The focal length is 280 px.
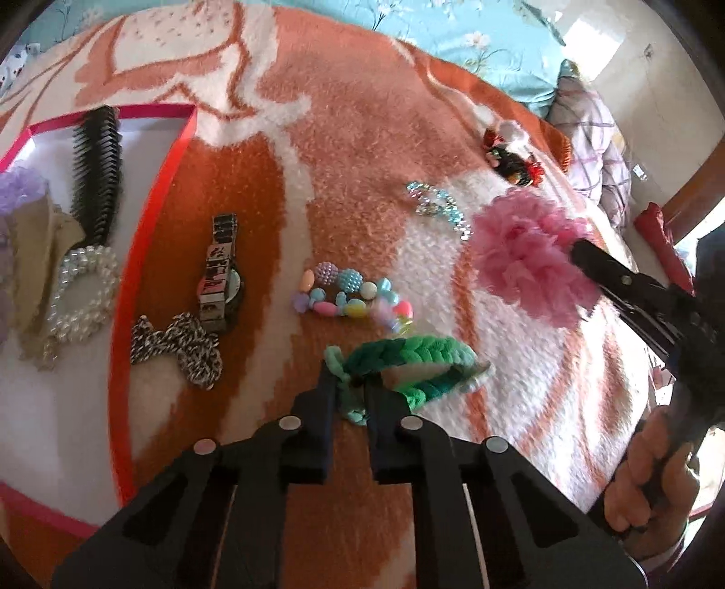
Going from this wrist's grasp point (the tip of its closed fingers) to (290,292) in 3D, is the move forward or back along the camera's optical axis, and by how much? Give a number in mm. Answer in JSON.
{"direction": "forward", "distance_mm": 24}

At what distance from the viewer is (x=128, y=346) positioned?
0.105 m

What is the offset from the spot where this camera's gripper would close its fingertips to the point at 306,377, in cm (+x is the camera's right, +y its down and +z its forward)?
(-2.0, 0.4, 0.0)

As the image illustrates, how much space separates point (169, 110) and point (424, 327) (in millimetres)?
254

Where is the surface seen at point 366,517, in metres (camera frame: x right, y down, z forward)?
(0.008, 0.099, 0.097)

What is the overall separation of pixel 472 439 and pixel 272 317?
127 mm

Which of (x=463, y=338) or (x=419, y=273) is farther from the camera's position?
(x=419, y=273)

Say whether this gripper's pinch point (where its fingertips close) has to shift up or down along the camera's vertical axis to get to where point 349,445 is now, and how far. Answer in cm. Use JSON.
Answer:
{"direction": "down", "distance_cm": 3.2}

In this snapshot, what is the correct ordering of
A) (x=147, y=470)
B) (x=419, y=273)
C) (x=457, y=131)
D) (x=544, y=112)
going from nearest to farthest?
(x=147, y=470)
(x=419, y=273)
(x=457, y=131)
(x=544, y=112)

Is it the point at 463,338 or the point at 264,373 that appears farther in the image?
the point at 463,338

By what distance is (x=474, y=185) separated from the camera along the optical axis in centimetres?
24.3

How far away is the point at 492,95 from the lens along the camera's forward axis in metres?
0.416

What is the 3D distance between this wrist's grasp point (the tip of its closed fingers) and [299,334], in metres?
0.032

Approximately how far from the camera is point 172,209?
0.158 meters

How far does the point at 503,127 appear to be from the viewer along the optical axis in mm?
329

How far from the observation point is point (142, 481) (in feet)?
0.283

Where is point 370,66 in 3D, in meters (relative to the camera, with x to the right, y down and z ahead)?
(0.032, -0.331, 0.300)

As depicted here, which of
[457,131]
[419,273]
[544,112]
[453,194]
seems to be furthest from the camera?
[544,112]

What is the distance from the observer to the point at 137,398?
107mm

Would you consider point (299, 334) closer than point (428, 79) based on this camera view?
Yes

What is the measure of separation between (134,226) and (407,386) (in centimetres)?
17.5

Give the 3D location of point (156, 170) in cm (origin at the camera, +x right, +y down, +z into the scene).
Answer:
(-13.5, -8.9, 14.7)

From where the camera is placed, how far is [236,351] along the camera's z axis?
0.139 meters

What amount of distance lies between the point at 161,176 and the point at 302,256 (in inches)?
4.07

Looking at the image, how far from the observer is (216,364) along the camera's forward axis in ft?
0.439

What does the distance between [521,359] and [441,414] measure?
75 millimetres

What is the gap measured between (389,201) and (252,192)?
0.103m
